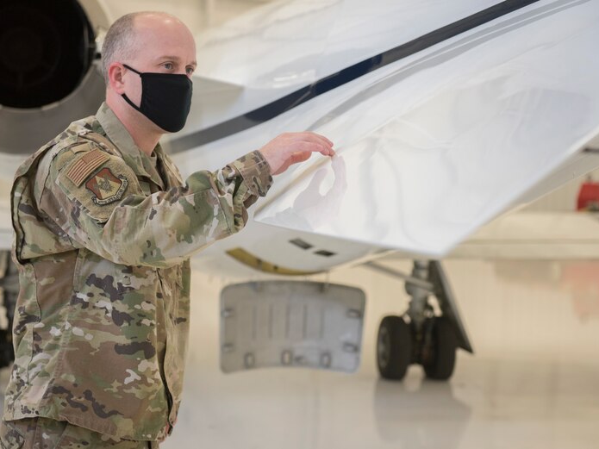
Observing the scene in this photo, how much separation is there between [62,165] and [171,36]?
1.62 ft

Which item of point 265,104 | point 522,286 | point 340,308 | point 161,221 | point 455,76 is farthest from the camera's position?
point 522,286

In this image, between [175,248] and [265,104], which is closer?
[175,248]

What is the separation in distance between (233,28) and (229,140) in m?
0.82

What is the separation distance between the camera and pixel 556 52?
275cm

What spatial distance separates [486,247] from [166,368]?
5078 mm

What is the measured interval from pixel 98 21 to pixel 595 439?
162 inches

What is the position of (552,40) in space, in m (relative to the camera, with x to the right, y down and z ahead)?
(0.81, -0.59, 2.86)

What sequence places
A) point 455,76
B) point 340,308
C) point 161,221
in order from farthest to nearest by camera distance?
1. point 340,308
2. point 455,76
3. point 161,221

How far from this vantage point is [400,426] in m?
5.94

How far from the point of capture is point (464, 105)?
264cm

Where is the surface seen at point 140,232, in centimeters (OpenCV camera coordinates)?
(-38, 2, 212)

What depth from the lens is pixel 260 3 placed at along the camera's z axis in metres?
19.9

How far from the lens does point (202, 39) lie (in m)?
5.49

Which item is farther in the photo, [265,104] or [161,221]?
[265,104]

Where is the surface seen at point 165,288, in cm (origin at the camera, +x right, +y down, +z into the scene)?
(-38, 18, 253)

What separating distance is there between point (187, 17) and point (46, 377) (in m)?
17.9

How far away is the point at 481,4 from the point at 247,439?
124 inches

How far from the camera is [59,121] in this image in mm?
5547

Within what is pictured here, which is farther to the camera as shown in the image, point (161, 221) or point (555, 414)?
point (555, 414)

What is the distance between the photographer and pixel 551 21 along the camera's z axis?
9.85ft

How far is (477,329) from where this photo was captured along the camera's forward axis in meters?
10.4

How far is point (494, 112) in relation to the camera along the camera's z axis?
2.51m
